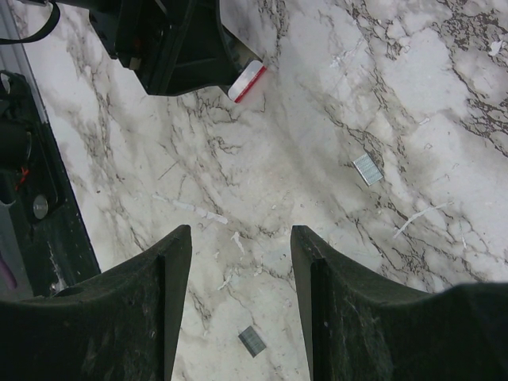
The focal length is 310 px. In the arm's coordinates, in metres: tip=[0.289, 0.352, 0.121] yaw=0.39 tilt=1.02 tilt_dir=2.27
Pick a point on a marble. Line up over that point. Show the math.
Marble: pixel (398, 81)
Going straight down, the gripper lands at: (304, 222)
Gap right in the picture ≈ 0.072 m
Gap up in the picture ≈ 0.098 m
Picture right, in the arm's axes = (cos(yaw), sin(yaw)) = (cos(0.39), sin(0.39)) = (0.925, 0.380)
Picture up, in the arm's axes = (-sin(yaw), cos(yaw)) = (-0.380, 0.925)
Move = gap right × picture right + gap up × picture up = 0.072 × (0.925, 0.380) + 0.098 × (-0.380, 0.925) = (0.029, 0.118) m
Target = tip + move = (0.289, 0.352) + (0.029, 0.118) = (0.318, 0.470) m
Length of the move = √(0.029² + 0.118²) = 0.122 m
Lined up before the move (within 0.02 m)? 0.122 ≥ 0.02, so no
